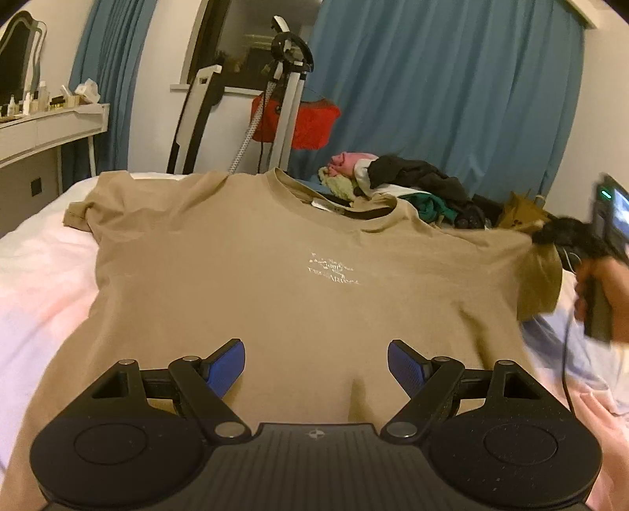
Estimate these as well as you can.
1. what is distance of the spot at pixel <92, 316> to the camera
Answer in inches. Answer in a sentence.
The z-distance from the camera to the spot at pixel <92, 316> is 7.2 inches.
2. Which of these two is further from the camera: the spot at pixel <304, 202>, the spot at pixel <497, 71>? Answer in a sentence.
Of the spot at pixel <304, 202> and the spot at pixel <497, 71>, the more remote from the camera is the spot at pixel <497, 71>.
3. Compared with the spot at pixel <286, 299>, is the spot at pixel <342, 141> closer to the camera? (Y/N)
N
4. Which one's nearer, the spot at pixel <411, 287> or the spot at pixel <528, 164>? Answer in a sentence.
In this photo, of the spot at pixel <411, 287> and the spot at pixel <528, 164>, the one closer to the camera is the spot at pixel <411, 287>.
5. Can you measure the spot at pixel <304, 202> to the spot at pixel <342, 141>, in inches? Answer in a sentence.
A string stretched from the spot at pixel <304, 202> to the spot at pixel <342, 141> would measure 41.2 inches.
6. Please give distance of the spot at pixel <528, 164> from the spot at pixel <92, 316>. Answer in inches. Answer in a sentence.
The distance separating the spot at pixel <528, 164> and the spot at pixel <92, 316> is roughly 80.5 inches.
